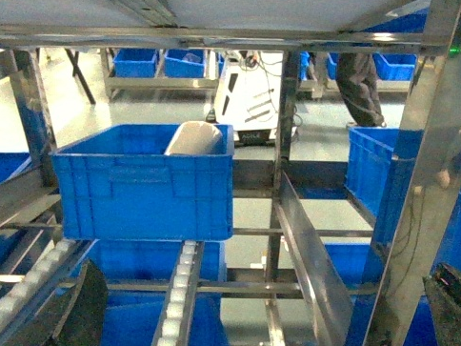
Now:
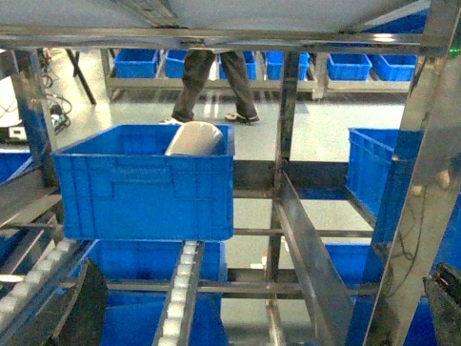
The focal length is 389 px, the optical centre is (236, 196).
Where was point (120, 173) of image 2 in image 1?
[119, 173]
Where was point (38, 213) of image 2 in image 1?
[37, 212]
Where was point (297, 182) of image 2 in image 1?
[297, 182]
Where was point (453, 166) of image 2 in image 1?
[453, 165]
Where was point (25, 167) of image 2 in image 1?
[24, 166]
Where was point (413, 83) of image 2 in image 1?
[413, 82]
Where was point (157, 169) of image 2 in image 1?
[156, 168]
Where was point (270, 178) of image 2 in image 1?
[270, 178]
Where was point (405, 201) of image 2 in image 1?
[405, 201]
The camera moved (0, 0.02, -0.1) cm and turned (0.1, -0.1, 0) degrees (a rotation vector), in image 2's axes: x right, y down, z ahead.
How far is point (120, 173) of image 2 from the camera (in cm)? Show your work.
Same point in image 1: (119, 173)
Lens distortion: small
Without the rotation = (119, 173) rotated by (-0.1, 0.1, 0) degrees = (120, 174)
Shift in y = 174 - 173 = 1 px, too small to triangulate
Estimated depth ~ 65.9 cm
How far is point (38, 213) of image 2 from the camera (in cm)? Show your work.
Same point in image 1: (37, 212)
Lens distortion: small
Without the rotation = (37, 212) rotated by (-0.1, 0.1, 0) degrees = (38, 213)
Shift in x = 38 - 38 = 0 px, too small to triangulate
Estimated depth ~ 96.2 cm
